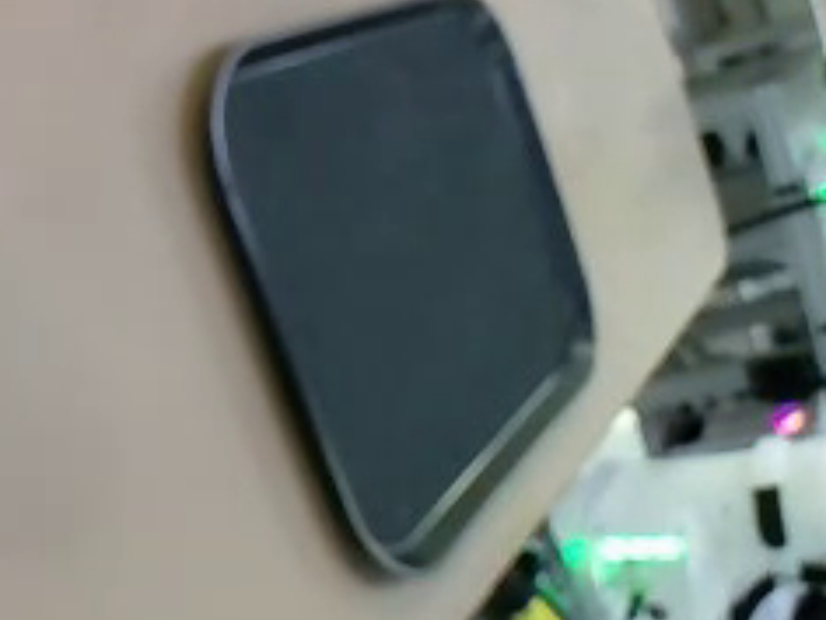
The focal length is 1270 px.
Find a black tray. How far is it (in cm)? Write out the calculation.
Pixel: (376, 152)
Endpoints: (331, 26), (487, 494)
Apparent span = √((487 - 331)² + (494 - 26)²) = 493 px
Real span ≈ 25.7 cm
Distance from the camera = focal length × real span / apparent span = 1270 × 25.7 / 493 = 66.2 cm
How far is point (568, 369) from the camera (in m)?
0.79
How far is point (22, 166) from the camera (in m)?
0.42
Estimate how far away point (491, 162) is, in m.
0.76
